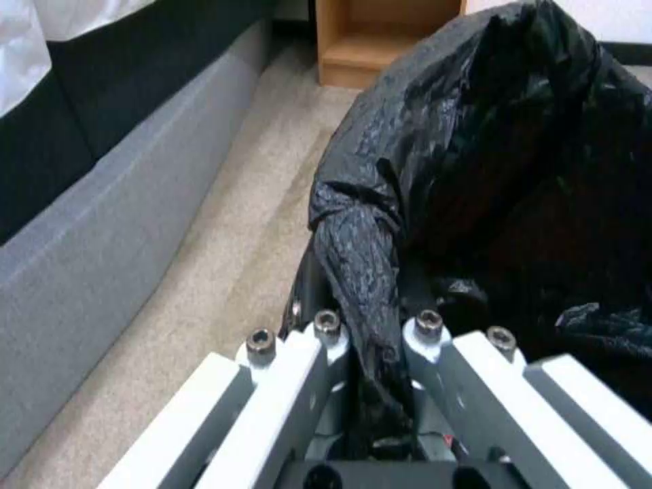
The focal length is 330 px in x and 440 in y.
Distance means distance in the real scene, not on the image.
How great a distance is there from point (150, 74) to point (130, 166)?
124mm

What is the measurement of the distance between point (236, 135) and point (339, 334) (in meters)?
0.824

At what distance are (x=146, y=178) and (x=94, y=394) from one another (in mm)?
247

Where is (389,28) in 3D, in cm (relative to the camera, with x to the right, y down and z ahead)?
(21.3, -54.1, 111.3)

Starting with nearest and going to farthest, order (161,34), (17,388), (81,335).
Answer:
1. (17,388)
2. (81,335)
3. (161,34)

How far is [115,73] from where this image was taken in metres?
0.465

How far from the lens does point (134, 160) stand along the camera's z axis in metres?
0.498

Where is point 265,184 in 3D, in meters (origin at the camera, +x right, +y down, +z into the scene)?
(-0.135, -0.097, 0.740)

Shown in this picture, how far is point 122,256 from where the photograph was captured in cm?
49.3

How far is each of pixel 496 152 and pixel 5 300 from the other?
48.5cm

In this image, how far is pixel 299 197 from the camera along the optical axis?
70.6 centimetres

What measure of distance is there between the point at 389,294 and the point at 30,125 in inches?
18.02

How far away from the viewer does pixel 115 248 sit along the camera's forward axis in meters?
0.480

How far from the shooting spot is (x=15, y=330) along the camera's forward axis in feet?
1.227

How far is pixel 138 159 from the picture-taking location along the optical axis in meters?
0.506

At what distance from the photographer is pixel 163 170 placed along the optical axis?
22.08 inches

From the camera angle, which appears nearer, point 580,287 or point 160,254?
point 580,287

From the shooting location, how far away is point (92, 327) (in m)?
0.465

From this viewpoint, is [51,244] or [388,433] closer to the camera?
[388,433]

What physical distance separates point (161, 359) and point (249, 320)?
0.134 meters

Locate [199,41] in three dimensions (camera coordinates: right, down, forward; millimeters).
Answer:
(-242, -288, 632)

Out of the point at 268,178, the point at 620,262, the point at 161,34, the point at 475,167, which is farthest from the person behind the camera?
the point at 268,178

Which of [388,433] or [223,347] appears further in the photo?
[223,347]
